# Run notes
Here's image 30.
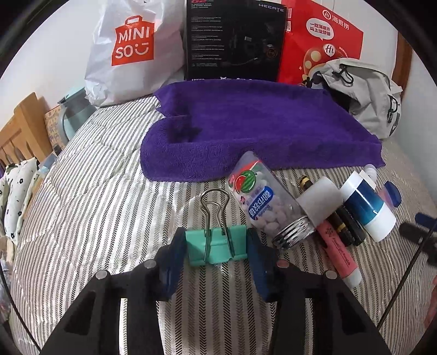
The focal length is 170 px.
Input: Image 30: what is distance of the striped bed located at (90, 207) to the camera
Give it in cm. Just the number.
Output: 13.7
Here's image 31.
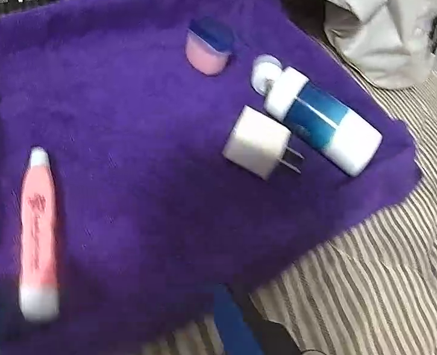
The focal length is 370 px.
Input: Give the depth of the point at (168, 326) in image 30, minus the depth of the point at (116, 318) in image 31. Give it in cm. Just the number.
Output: -3.8
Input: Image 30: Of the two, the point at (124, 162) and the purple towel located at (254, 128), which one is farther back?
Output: purple towel located at (254, 128)
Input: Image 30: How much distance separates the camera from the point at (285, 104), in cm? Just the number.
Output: 27.4
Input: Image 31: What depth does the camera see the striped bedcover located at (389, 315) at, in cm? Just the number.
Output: 19.7
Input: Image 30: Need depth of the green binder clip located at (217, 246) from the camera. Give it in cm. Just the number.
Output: 11.0
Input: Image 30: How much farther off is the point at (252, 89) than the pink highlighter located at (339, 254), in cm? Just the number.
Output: 17.8
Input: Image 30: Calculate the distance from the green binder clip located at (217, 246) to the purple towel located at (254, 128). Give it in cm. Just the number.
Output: 16.5
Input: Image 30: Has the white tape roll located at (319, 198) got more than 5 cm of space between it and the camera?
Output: Yes.
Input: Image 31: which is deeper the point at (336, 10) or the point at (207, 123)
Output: point at (336, 10)
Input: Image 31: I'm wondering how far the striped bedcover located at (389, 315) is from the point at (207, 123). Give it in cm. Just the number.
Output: 16.4
